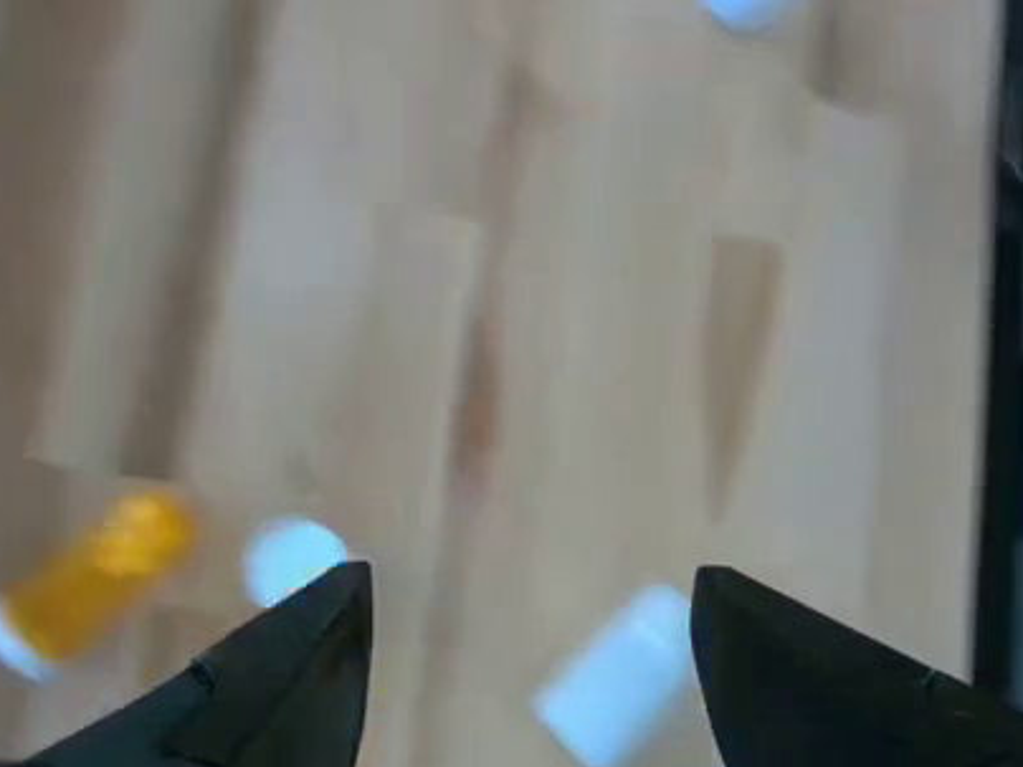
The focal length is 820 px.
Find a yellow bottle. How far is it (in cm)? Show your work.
Position in the image: (44, 621)
Edges: (67, 550), (115, 621)
Span in pixels = sqrt((115 - 67)^2 + (621 - 550)^2) = 86 px
Real span ≈ 2.7 cm
Depth = focal length * real span / span in pixels = 820 * 2.7 / 86 = 25.7 cm
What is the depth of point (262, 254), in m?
0.287
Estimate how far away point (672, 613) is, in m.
0.313
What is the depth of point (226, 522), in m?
0.277
